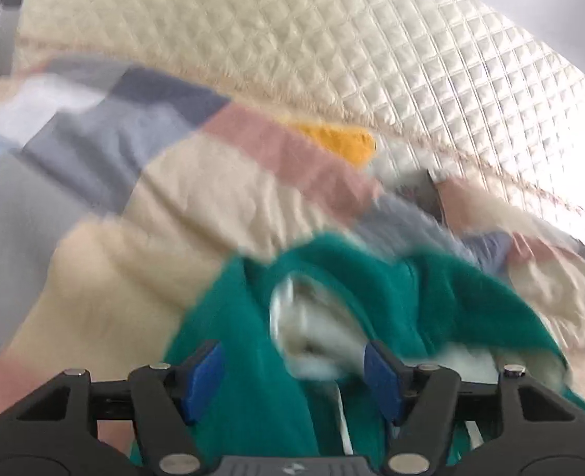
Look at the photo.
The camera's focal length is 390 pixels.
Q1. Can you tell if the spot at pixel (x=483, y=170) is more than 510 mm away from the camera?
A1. yes

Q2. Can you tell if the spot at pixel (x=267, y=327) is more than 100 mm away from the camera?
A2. yes

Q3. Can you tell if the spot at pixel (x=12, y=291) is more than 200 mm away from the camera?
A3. yes

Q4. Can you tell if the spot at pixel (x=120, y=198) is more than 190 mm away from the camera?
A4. yes

